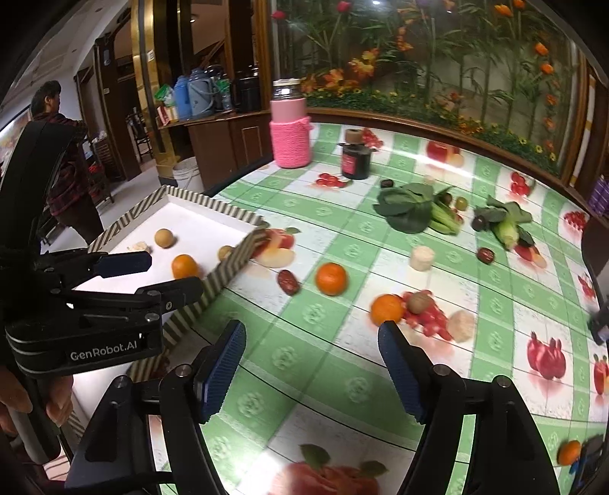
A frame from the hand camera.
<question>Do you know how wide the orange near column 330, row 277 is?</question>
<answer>about 32 mm</answer>
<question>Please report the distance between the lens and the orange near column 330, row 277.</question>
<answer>about 222 mm</answer>
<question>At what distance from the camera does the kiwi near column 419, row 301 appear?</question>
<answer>about 202 mm</answer>
